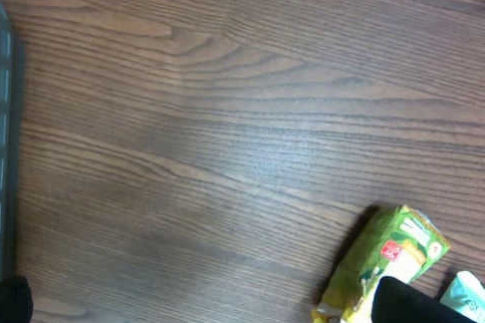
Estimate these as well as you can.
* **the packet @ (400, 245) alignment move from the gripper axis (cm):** right by 17, down by 9
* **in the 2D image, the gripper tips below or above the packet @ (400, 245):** below
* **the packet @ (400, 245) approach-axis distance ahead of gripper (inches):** 6
